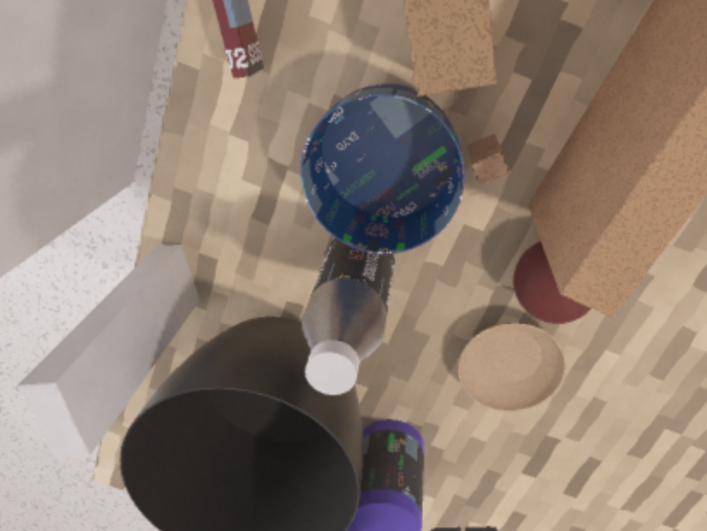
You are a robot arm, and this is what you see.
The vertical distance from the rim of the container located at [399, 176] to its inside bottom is 6.0 centimeters.
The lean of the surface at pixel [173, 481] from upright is 5°.
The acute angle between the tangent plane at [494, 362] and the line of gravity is 90°.
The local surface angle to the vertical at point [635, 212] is 90°.
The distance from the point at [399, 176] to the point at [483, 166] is 7.8 centimeters.
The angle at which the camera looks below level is 63°.
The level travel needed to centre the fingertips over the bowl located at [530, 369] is 22.2 centimeters.
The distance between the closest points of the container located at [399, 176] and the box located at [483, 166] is 0.5 centimeters.
